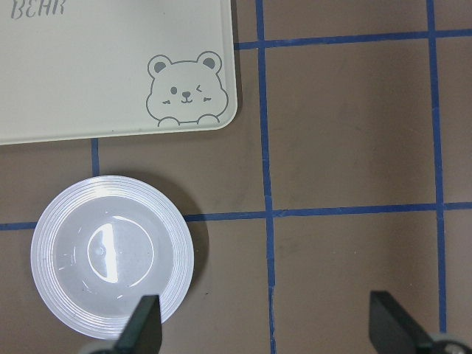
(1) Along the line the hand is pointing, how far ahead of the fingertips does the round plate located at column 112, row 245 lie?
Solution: 31.8 centimetres
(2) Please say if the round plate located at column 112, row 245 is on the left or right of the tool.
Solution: Left
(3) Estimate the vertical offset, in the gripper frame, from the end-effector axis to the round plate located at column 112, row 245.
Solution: Down: 7.4 centimetres
